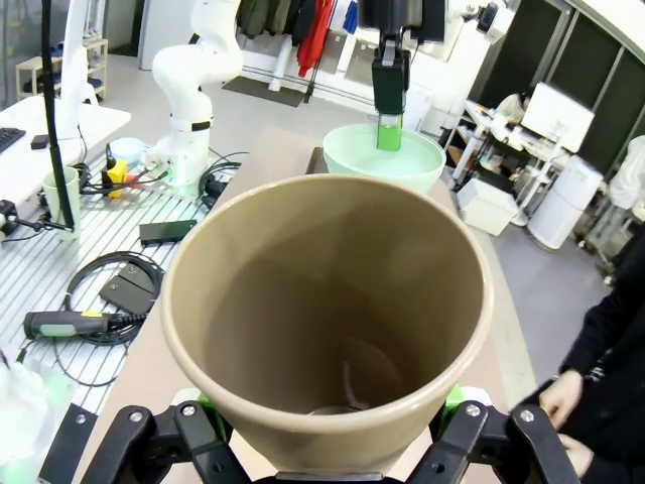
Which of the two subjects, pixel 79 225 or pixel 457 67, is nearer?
pixel 79 225

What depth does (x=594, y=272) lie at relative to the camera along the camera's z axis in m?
2.996

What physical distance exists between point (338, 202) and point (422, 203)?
0.097 ft

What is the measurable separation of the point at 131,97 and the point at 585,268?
478.4 centimetres

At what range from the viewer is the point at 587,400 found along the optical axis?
0.490 metres

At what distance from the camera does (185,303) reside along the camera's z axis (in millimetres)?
96

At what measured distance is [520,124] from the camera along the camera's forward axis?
9.805 feet

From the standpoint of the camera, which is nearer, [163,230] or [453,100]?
[163,230]

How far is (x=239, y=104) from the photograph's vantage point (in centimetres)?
344.5

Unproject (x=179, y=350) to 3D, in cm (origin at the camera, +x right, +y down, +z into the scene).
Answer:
(-3.2, 2.2, 7.4)

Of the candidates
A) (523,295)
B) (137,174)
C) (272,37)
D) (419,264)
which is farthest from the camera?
(272,37)

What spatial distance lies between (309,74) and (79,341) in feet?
13.562

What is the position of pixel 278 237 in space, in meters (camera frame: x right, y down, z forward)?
(-0.017, -0.005, 0.126)

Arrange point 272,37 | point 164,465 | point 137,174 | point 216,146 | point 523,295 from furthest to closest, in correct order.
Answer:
point 272,37 → point 216,146 → point 523,295 → point 137,174 → point 164,465

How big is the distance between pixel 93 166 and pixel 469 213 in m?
2.570

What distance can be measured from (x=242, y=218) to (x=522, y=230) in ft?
11.636

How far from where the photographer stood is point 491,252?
262.7 cm

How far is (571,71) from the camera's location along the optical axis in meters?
3.387

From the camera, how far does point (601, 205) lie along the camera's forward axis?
10.437ft

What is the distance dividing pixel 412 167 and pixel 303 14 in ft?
12.642

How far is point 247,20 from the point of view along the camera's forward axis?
3337mm

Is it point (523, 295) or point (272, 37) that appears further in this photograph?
point (272, 37)

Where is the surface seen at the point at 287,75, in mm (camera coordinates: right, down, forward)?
(-463, -2084, 3996)
